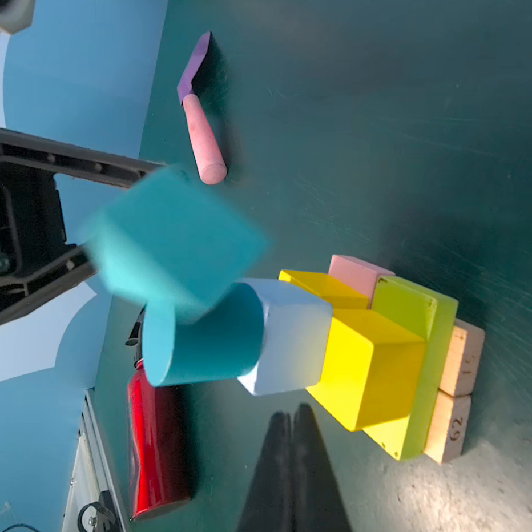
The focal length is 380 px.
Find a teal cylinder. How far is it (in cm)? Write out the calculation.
Location: (212, 348)
Edge pixels: (142, 341), (264, 327)
Span in pixels = sqrt((264 - 142)^2 + (341 - 327)^2) = 123 px
Real span: about 4.0 cm
Depth = focal length * real span / span in pixels = 380 * 4.0 / 123 = 12.4 cm
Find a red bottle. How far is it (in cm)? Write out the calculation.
Location: (155, 407)
Edge pixels: (128, 415), (183, 413)
Span in pixels = sqrt((183 - 128)^2 + (415 - 413)^2) = 55 px
Real span: about 4.7 cm
Depth = focal length * real span / span in pixels = 380 * 4.7 / 55 = 32.5 cm
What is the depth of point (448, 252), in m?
0.173
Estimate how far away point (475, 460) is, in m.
0.151
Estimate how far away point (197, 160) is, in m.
0.357
